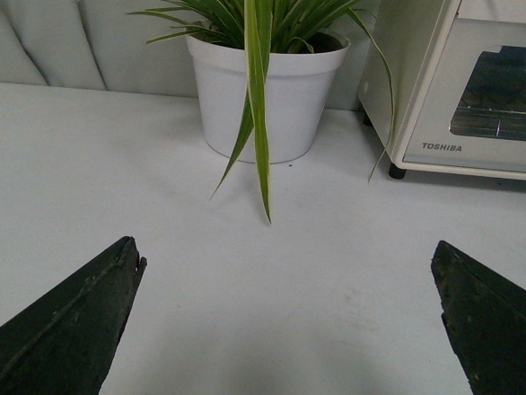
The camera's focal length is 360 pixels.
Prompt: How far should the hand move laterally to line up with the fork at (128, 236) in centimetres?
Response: not in view

Prompt: Give a pixel on an oven, and its distance along the optical axis in centimetres.
Response: (426, 71), 31.2 cm

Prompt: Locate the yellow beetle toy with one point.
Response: not found

